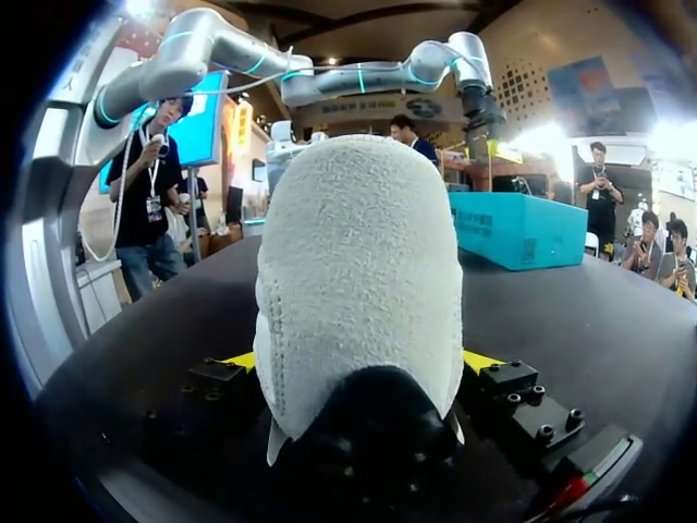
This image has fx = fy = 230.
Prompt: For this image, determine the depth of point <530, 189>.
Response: 4.48 meters

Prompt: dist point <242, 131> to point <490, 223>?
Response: 5.36 meters

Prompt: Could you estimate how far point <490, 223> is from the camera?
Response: 0.41 meters

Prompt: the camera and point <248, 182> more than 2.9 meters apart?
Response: yes

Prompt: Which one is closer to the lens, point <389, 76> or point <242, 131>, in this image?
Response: point <389, 76>

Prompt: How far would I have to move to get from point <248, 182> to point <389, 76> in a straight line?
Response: 5.23 meters

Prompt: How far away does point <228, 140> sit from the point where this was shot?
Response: 3.52 meters

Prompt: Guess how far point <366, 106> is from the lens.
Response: 5.20 meters

